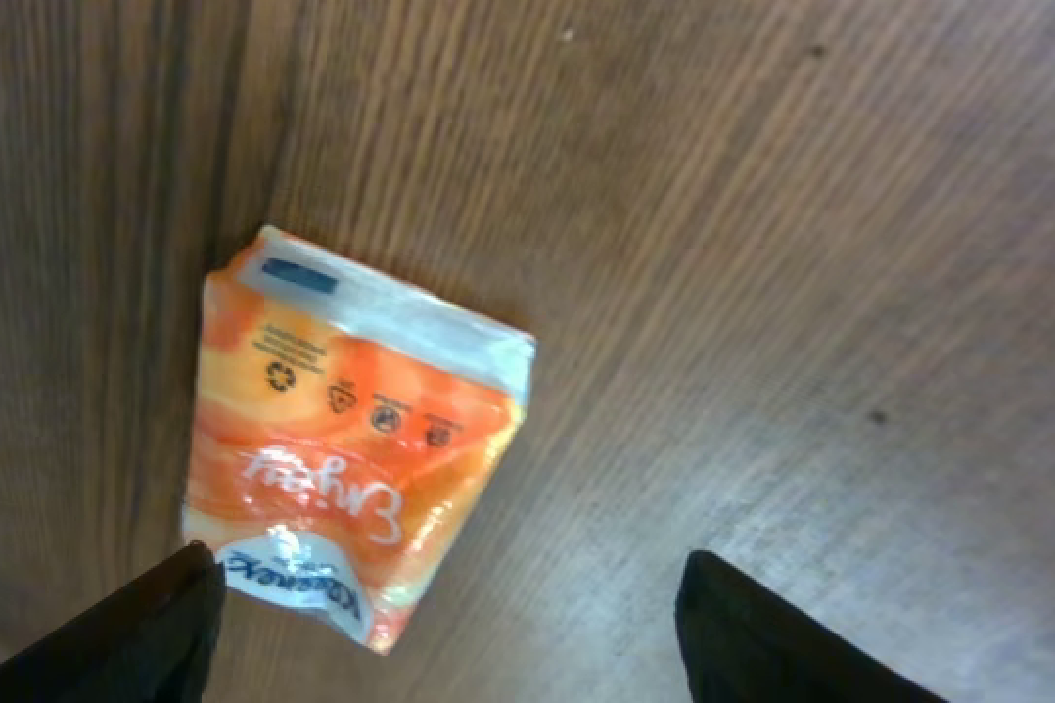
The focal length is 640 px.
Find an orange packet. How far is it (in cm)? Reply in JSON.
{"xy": [363, 382], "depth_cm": 10.5}
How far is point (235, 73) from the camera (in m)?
0.10
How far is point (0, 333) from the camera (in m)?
0.15
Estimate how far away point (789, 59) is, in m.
0.09
